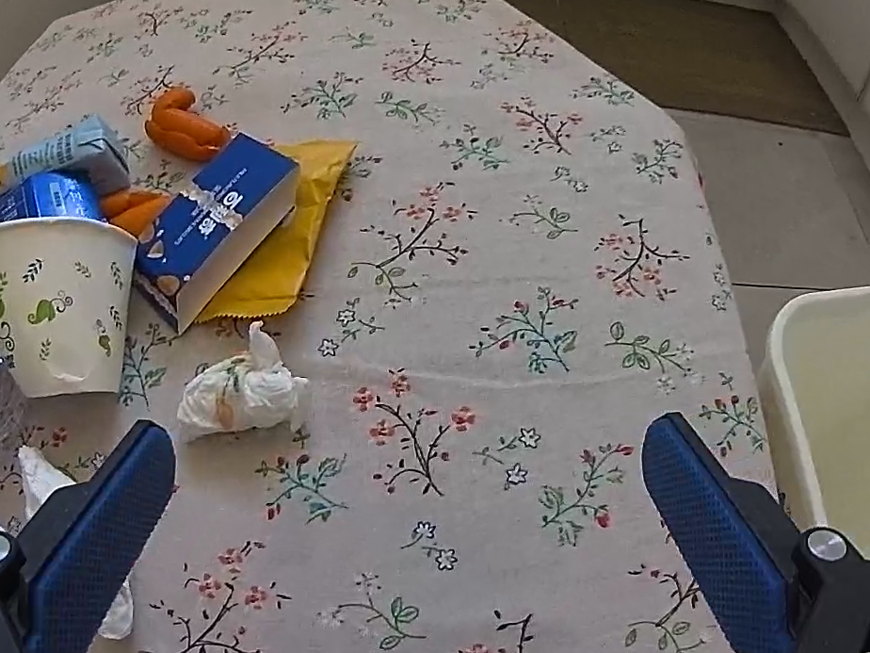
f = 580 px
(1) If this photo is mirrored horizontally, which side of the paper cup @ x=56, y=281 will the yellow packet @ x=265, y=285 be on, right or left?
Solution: left
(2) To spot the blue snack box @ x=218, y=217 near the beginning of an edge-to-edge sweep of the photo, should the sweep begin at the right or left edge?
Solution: left
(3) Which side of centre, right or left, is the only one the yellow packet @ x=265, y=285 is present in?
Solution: left
